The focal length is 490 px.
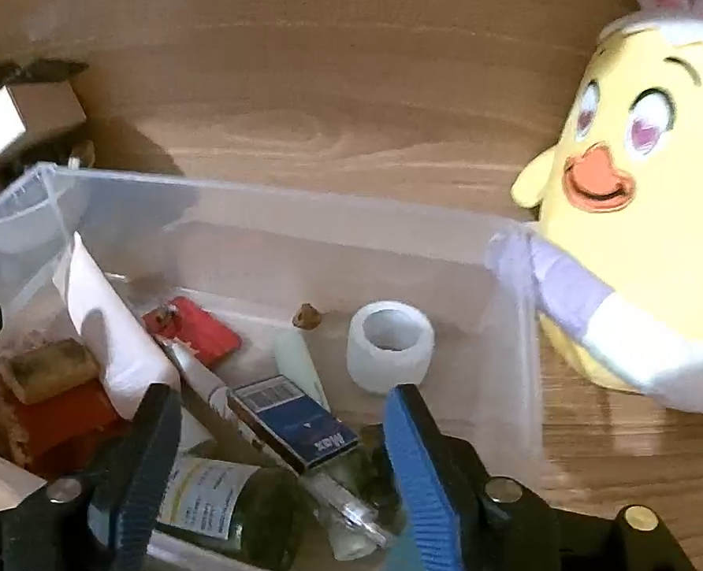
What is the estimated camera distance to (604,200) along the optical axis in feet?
0.58

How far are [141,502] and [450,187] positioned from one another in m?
0.28

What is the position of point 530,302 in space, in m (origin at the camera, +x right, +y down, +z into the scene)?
(0.066, 0.006, 0.170)

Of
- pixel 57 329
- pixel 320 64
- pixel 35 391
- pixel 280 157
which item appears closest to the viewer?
pixel 35 391

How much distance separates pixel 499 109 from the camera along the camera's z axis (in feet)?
0.90

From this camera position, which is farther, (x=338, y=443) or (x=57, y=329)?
(x=57, y=329)

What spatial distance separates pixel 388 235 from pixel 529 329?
84 millimetres

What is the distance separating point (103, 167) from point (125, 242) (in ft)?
0.36

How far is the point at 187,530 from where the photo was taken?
0.12 meters

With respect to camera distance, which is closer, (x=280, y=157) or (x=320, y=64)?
(x=320, y=64)

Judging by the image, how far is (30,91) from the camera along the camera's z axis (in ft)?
0.78

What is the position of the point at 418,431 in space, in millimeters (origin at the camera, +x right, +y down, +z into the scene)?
(14, 30, 96)

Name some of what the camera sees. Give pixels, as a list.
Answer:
- clear plastic bin [517, 354]

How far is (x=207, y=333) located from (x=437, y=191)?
0.18 m

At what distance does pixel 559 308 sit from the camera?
17.3 centimetres

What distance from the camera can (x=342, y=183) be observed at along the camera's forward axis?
1.052ft

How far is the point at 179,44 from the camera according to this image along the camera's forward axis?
0.864 ft

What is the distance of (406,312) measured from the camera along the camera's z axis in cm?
22.5
